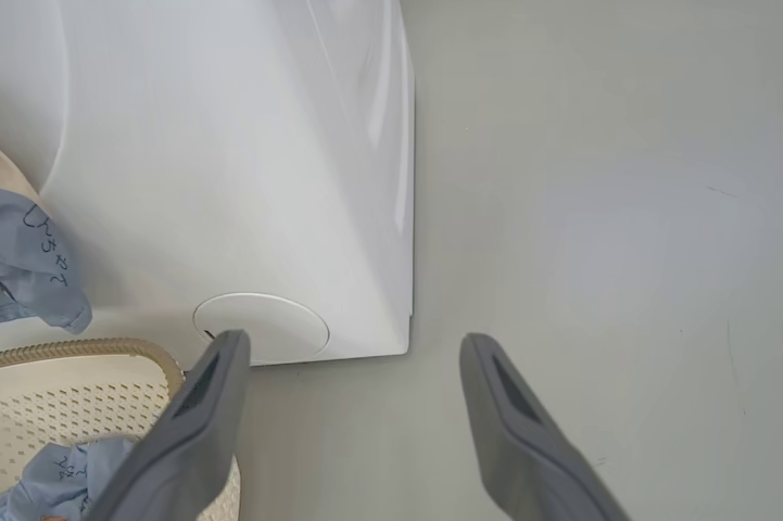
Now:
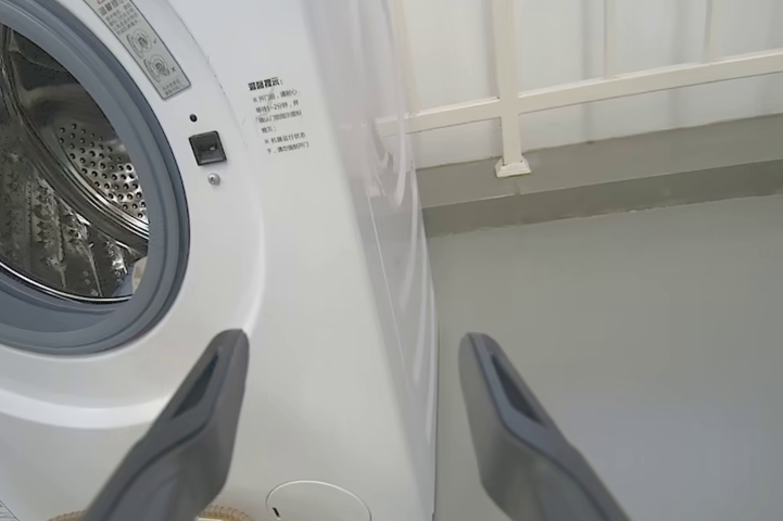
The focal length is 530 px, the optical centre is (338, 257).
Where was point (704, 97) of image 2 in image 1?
out of view
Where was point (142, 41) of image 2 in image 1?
out of view
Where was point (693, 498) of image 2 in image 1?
[745, 268]
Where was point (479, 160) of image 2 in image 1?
out of view
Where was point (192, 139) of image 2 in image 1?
out of view
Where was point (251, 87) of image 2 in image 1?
out of view
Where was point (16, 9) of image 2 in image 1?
out of view
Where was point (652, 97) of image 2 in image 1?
out of view
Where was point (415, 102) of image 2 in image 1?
out of view
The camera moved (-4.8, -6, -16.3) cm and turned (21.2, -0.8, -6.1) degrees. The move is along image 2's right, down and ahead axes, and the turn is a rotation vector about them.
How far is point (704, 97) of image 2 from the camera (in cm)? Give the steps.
Match in image 1: out of view, so can't triangulate
Depth by eye ≈ 103.1 cm
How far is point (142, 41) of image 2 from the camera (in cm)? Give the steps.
Match in image 1: out of view, so can't triangulate
Depth by eye ≈ 33.6 cm
